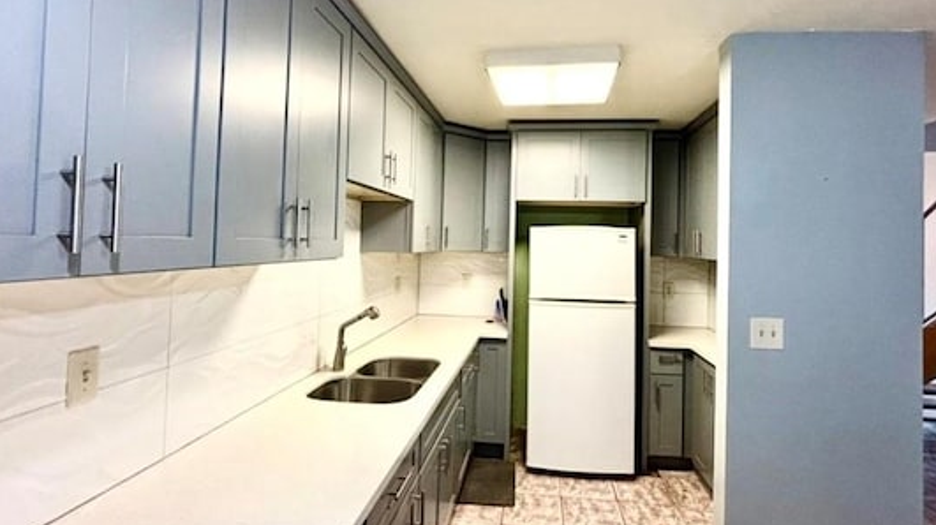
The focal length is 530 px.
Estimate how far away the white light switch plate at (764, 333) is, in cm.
205.5
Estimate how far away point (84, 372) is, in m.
1.16
